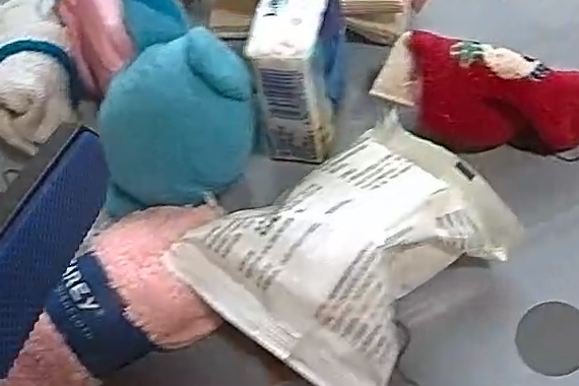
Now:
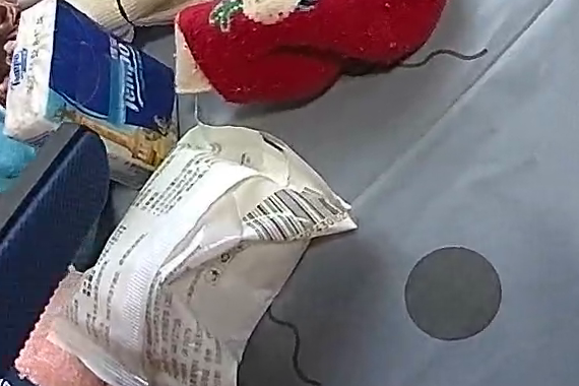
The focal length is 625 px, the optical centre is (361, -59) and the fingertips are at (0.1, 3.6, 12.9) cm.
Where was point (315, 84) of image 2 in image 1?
[492, 140]
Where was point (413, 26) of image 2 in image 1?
out of view
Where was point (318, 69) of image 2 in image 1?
[502, 129]
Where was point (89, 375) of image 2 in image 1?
[199, 309]
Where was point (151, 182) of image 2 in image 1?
[341, 159]
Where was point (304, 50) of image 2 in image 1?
[509, 110]
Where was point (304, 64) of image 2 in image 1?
[496, 120]
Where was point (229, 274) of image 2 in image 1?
[398, 262]
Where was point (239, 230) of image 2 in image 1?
[436, 227]
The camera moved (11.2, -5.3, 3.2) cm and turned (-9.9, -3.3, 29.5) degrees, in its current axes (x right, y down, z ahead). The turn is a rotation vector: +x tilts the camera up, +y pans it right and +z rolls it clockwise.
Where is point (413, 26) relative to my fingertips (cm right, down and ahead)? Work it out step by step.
In image 1: out of view, so can't triangulate
Depth ≈ 22.4 cm
Right of the camera = (x - centre x) · depth / focal length = (413 - 361) · 22.4 / 625 = 1.9 cm
Down from the camera = (y - centre y) · depth / focal length = (26 - (-59)) · 22.4 / 625 = 3.0 cm
Offset = (right, down, depth) - fingertips = (1.9, 3.0, 22.4) - (0.1, 3.6, 12.9) = (1.8, -0.6, 9.5) cm
If I closed now, would that point be between the fingertips? no
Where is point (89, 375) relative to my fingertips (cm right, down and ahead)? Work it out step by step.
In image 1: (199, 309)
Lens distortion: too large to triangulate
Depth ≈ 17.2 cm
Right of the camera ≈ -10.0 cm
Down from the camera ≈ 15.9 cm
Offset = (right, down, depth) - fingertips = (-10.0, 15.9, 17.2) - (0.1, 3.6, 12.9) = (-10.1, 12.3, 4.3) cm
If I closed now, would that point be between the fingertips? no
